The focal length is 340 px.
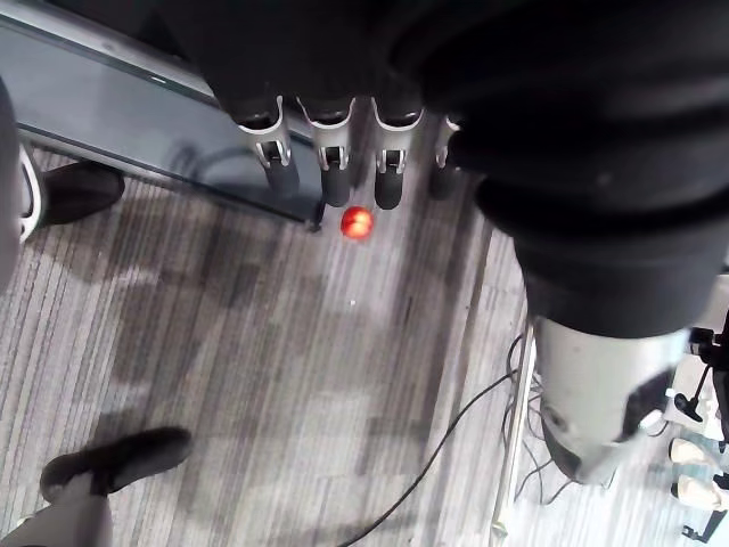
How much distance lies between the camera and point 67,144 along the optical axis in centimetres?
37.7

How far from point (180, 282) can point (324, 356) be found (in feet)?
0.910

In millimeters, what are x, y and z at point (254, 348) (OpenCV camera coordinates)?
(-211, 113, 606)

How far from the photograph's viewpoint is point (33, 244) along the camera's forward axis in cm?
47.4

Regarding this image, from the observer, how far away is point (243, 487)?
24.19 inches

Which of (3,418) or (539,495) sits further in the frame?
(539,495)

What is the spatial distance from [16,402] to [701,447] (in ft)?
6.245

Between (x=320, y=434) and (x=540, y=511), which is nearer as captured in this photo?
(x=320, y=434)

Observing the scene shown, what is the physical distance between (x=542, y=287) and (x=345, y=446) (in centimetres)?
70.5

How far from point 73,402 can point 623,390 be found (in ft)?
2.211

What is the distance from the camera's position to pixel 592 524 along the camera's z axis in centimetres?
103.6

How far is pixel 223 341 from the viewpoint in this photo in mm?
585

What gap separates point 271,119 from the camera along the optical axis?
0.354ft

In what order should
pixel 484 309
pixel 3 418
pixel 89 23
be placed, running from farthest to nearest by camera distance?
1. pixel 484 309
2. pixel 3 418
3. pixel 89 23

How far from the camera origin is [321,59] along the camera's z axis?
73mm

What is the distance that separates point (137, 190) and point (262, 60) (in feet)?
1.844

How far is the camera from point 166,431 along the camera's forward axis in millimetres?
561

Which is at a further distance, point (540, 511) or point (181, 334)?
point (540, 511)

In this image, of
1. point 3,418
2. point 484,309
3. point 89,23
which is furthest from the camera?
point 484,309

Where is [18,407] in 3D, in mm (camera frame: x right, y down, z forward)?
(-500, 174, 478)

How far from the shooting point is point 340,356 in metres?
0.674

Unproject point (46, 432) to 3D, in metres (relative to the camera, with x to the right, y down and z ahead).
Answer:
(-0.474, 0.215, 0.494)

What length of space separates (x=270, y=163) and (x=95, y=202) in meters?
0.479
